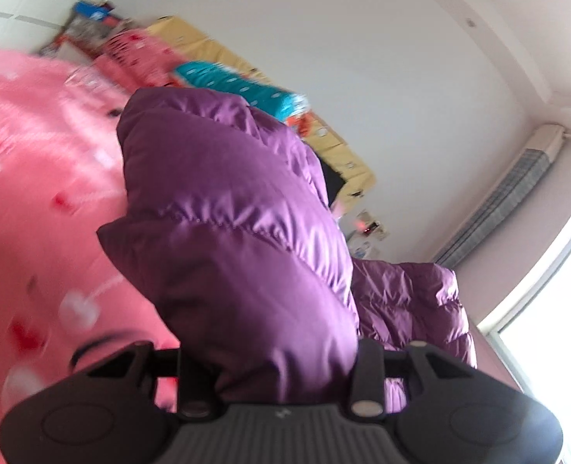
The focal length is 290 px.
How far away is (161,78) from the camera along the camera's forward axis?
1.185 meters

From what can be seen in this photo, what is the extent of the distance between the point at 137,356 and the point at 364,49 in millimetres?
2047

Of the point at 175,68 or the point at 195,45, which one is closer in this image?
the point at 175,68

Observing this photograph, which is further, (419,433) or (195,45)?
(195,45)

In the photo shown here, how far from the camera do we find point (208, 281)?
73 millimetres

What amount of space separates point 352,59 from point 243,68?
692 millimetres

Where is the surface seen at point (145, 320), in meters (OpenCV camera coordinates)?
(-0.207, 0.126, 0.380)

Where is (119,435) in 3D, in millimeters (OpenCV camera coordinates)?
(-36, 42, 43)

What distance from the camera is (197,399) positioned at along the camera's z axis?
0.063 meters

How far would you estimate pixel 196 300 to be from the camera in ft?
0.241

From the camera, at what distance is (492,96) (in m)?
1.591

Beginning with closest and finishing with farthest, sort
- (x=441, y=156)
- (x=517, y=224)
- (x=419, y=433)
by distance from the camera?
(x=419, y=433)
(x=517, y=224)
(x=441, y=156)

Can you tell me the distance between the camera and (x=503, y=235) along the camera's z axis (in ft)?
4.947

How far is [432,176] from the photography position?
1808 millimetres

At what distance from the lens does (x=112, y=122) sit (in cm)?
82.5

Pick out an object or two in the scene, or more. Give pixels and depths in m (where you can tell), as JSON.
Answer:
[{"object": "pink bedspread", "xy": [32, 217], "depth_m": 0.320}, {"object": "purple puffer jacket", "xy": [238, 225]}, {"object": "air conditioner", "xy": [510, 194], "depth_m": 1.477}]

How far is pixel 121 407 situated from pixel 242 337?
37mm

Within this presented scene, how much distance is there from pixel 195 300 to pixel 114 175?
26.43 inches
